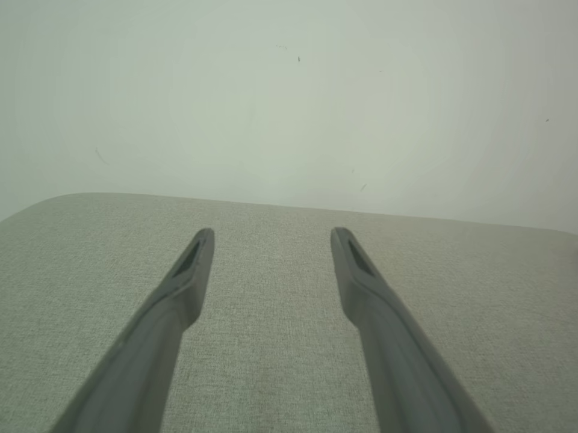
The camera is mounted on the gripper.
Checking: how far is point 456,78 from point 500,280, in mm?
Approx. 444 mm
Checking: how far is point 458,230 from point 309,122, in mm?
Approx. 353 mm
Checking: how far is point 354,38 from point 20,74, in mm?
Approx. 673 mm
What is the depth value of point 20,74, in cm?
Approx. 54.1 cm
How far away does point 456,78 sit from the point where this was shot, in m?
Approx. 0.615 m
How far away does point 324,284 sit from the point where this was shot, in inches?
Approx. 12.4 in
